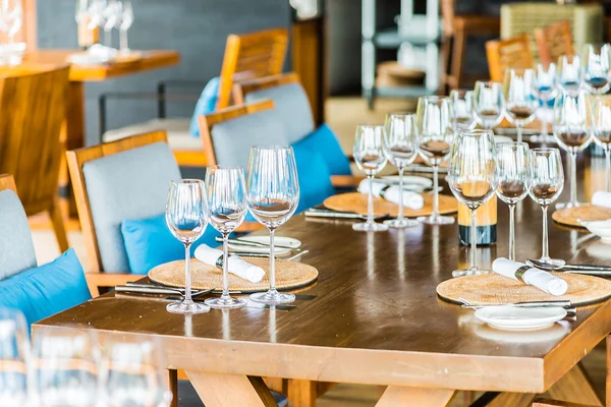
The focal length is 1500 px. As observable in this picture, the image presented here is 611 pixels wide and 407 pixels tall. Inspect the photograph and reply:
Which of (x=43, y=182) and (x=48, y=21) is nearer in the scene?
(x=43, y=182)

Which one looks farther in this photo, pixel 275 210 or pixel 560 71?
pixel 560 71

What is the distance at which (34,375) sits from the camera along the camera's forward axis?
4.66ft

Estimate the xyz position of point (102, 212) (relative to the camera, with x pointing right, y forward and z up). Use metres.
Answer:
(-0.46, 3.37, -0.02)

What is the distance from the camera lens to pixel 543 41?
7.24 meters

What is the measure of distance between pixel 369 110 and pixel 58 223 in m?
7.21

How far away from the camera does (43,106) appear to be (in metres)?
5.47

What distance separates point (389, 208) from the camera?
3.49 meters

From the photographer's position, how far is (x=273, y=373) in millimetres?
2195

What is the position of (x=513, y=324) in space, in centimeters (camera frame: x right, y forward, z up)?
(31, 222, -18)

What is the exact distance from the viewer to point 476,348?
212 centimetres

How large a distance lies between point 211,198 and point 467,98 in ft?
5.78

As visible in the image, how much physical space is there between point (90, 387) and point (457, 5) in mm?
11762

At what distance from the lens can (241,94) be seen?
16.1 feet

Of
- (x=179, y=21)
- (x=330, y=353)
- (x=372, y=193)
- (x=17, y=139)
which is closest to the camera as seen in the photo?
(x=330, y=353)

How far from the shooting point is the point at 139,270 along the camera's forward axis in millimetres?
3401

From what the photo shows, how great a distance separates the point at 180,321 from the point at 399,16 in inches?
452

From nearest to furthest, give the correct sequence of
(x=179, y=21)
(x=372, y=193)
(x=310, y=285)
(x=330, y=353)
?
1. (x=330, y=353)
2. (x=310, y=285)
3. (x=372, y=193)
4. (x=179, y=21)

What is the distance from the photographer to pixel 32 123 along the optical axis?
5415mm

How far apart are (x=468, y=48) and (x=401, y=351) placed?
1139 cm

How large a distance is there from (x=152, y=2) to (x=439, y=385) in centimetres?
748

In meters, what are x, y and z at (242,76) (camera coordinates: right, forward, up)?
(-0.29, 7.03, 0.59)

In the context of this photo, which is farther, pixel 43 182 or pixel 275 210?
pixel 43 182
